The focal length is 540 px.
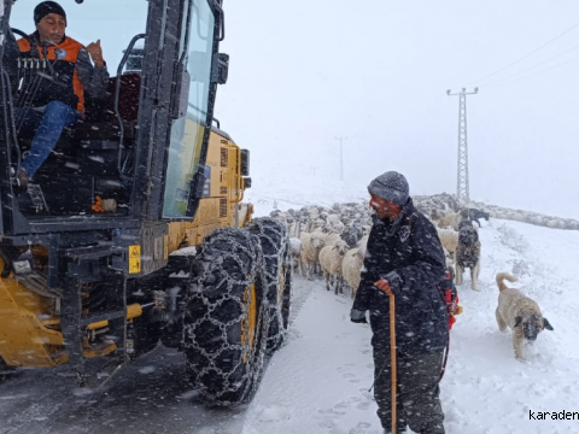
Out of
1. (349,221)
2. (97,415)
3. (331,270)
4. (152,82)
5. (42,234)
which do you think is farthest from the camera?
(349,221)

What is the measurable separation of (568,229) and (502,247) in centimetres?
2235

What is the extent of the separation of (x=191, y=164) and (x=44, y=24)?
4.90 ft

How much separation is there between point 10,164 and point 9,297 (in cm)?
81

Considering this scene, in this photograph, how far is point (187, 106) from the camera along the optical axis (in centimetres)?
390

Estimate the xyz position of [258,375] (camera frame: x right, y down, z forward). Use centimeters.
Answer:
(-28, 144, 488)

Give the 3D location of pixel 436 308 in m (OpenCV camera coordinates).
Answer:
(0.95, 0.59, 3.49)

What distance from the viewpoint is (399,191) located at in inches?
139

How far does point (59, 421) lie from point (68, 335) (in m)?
1.24

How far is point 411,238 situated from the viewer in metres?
3.54

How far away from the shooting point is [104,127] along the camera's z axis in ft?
13.2

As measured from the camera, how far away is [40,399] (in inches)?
175

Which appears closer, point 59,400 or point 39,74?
point 39,74

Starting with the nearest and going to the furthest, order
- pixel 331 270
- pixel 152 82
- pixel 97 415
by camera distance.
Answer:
1. pixel 152 82
2. pixel 97 415
3. pixel 331 270

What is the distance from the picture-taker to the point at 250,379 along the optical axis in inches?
172

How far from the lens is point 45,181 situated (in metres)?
4.06

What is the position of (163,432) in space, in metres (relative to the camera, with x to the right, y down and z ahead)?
(-0.92, 1.57, 3.92)

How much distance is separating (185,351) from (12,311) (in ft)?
4.20

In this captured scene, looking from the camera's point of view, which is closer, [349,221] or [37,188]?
[37,188]

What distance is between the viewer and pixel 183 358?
5675 millimetres

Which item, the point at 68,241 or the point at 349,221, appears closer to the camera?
the point at 68,241

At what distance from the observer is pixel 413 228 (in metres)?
3.56

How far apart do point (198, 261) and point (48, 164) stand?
1350 millimetres
